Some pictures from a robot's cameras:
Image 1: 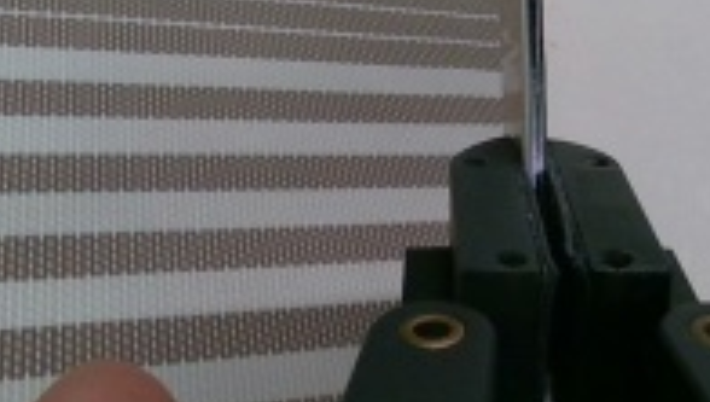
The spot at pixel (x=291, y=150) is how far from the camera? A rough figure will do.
23 centimeters
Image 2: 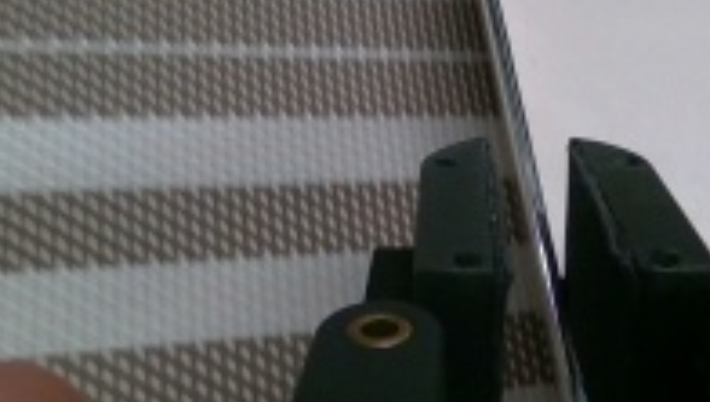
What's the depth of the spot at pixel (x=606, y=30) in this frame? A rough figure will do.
15 centimeters
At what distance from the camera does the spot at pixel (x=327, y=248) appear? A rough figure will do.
12 centimeters
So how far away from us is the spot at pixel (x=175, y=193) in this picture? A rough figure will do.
12 centimeters
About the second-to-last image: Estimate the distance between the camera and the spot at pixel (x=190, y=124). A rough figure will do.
22 centimeters
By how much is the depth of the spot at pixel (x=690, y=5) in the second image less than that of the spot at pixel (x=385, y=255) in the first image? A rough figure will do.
6 centimeters
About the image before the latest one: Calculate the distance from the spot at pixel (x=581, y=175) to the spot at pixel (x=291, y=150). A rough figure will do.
14 centimeters
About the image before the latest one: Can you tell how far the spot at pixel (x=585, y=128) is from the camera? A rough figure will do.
14 centimeters
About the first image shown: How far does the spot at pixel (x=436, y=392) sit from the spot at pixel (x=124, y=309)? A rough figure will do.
14 centimeters
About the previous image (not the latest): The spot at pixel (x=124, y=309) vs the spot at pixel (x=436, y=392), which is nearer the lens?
the spot at pixel (x=436, y=392)
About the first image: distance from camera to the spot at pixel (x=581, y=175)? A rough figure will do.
9 centimeters
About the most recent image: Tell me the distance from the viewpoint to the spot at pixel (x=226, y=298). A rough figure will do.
12 centimeters
